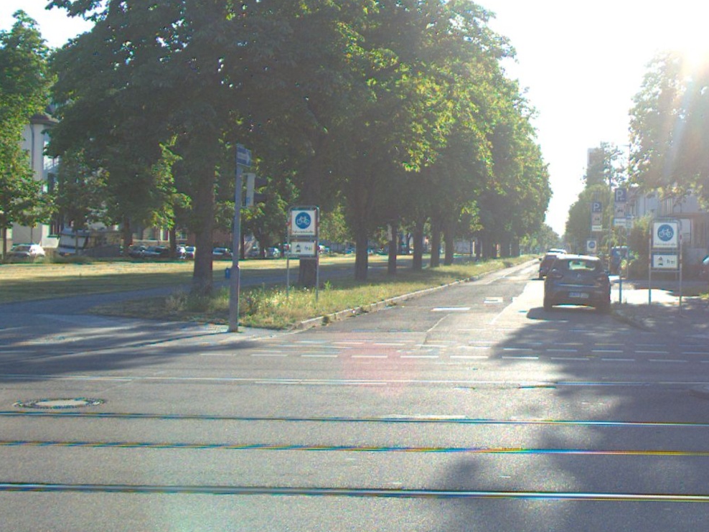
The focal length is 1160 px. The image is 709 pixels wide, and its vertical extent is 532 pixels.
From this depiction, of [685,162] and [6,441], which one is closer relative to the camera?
[6,441]

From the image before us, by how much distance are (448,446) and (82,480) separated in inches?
108

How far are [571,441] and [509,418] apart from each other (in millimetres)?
1378

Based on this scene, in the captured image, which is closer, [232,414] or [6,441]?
[6,441]

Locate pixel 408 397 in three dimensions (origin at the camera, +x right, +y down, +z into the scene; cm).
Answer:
(54, 124, 1154)

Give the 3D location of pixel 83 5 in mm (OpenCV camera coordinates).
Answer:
(-6406, -5932, 28308)

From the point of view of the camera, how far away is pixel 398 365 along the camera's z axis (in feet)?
50.5

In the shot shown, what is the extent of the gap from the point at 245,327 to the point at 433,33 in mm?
16828

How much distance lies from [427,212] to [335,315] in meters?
38.6

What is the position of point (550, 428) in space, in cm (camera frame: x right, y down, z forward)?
(163, 129, 960)

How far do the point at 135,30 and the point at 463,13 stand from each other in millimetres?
15306

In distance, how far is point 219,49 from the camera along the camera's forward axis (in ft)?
85.1

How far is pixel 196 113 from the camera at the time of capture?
24444 mm

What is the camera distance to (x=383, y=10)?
34505 mm

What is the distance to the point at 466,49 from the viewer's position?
1358 inches

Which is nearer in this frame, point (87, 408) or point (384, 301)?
point (87, 408)

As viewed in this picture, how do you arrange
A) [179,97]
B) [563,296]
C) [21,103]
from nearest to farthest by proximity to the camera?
[179,97] → [563,296] → [21,103]

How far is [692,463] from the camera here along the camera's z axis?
7.80 meters

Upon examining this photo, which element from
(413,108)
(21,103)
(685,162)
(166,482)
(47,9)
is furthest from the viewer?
(21,103)

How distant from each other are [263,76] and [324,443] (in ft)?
57.1

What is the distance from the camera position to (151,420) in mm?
10157

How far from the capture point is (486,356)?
16.5 meters

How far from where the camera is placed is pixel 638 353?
679 inches
